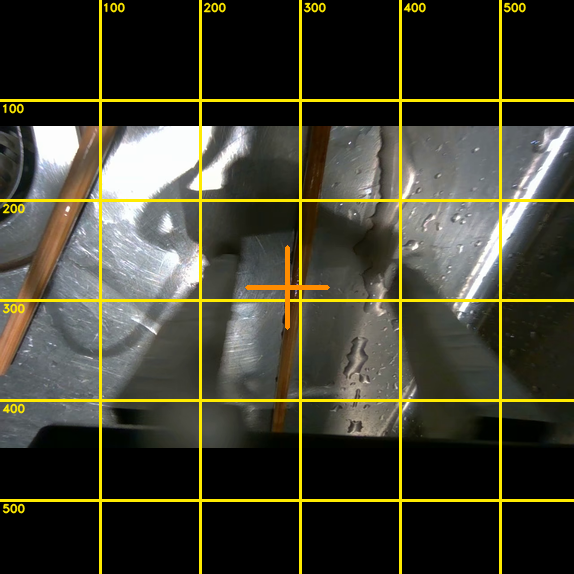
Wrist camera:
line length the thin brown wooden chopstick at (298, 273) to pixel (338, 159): 52 millimetres
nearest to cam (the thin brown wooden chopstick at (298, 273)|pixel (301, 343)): the thin brown wooden chopstick at (298, 273)
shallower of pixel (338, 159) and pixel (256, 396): pixel (338, 159)
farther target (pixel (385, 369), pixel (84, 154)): pixel (385, 369)
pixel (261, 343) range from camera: 154 millimetres
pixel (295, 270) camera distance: 135 millimetres
